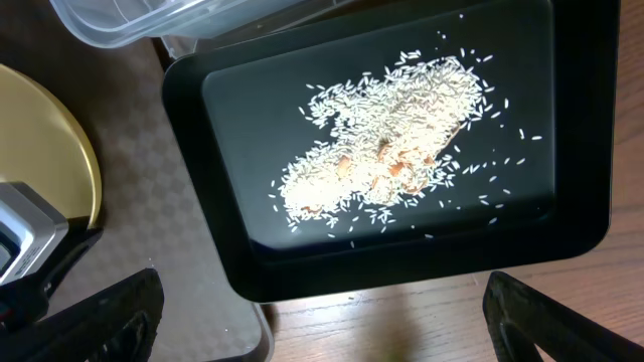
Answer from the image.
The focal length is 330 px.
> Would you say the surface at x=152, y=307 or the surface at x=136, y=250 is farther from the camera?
surface at x=136, y=250
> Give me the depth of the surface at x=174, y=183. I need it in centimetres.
27.0
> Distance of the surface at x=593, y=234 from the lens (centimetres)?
22.1
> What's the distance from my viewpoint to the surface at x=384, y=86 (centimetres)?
23.2
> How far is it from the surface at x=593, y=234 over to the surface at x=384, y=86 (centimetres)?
17.5
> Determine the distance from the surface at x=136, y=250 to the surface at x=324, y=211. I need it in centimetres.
17.6
